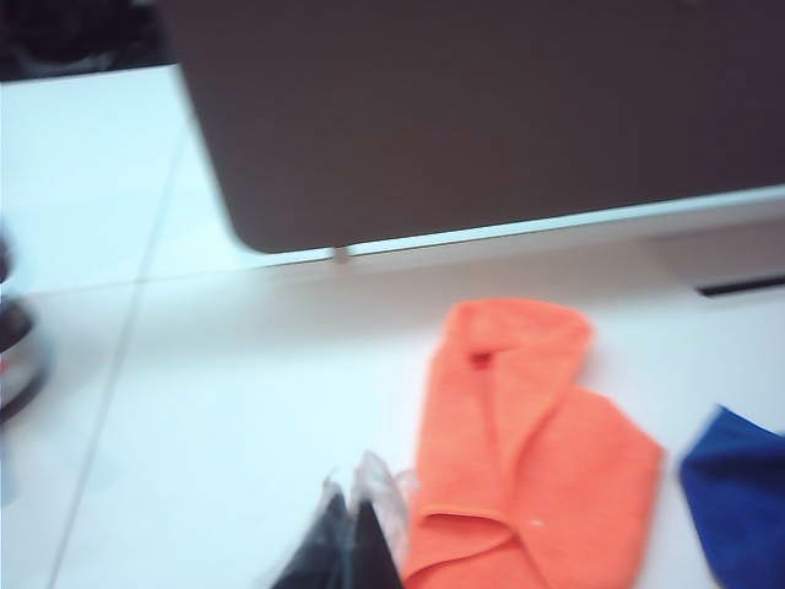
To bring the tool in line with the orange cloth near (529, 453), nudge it right.
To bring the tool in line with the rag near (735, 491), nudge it right.
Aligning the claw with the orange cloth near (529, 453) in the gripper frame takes 9.1 centimetres right and 19.0 centimetres down.
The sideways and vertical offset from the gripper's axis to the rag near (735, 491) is 21.9 centimetres right and 20.1 centimetres down.
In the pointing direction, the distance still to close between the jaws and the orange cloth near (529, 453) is 20.8 centimetres.
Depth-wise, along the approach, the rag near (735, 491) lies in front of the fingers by 18.8 centimetres.
